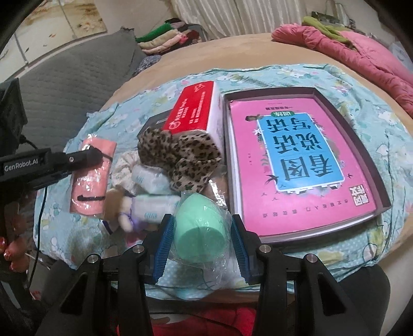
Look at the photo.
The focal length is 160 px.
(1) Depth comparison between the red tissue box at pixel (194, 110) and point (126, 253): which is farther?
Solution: The red tissue box at pixel (194, 110).
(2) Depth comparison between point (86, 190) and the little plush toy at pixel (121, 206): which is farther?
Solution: The little plush toy at pixel (121, 206).
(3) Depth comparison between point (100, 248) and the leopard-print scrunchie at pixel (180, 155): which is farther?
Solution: Point (100, 248).
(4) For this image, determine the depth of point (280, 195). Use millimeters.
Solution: 187 millimeters.
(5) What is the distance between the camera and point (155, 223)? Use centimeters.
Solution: 18 centimeters.
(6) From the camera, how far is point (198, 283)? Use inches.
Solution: 6 inches.
